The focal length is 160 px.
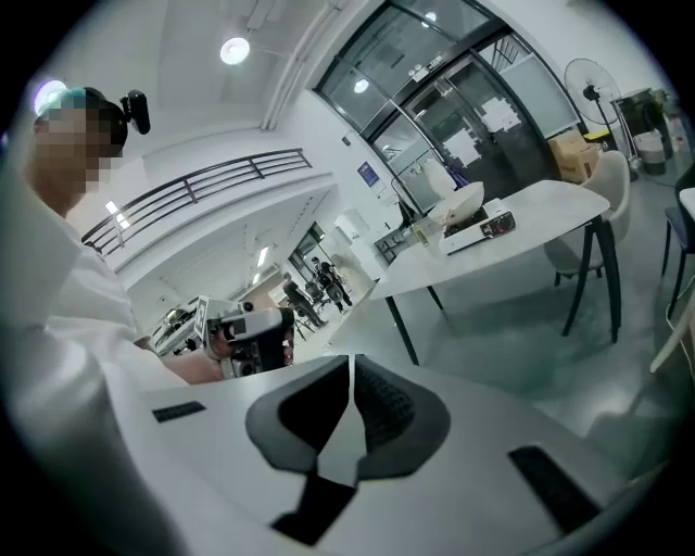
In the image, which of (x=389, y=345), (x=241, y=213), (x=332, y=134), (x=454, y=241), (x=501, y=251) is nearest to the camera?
(x=501, y=251)

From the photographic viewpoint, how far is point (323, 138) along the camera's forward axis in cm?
299.4

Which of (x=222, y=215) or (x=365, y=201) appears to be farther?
(x=365, y=201)

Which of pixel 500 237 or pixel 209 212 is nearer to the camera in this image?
pixel 500 237

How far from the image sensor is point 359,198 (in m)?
3.42

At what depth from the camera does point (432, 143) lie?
219.1cm

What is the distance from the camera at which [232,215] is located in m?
2.06

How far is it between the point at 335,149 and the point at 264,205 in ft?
6.64

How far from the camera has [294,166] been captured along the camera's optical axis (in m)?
3.21

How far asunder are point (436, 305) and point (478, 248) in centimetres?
121.8

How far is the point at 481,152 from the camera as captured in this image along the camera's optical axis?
6.010 ft

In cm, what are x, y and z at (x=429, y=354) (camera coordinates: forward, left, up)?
(117.5, -63.6, -62.5)

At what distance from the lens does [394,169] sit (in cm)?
296.6

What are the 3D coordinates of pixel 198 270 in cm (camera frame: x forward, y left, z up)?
(280.7, 329.0, 12.8)

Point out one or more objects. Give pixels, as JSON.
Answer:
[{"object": "pan", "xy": [462, 201]}]

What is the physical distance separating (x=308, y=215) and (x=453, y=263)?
15.139 ft

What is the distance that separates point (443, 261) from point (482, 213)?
0.922 ft

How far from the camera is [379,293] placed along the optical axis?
0.91 meters
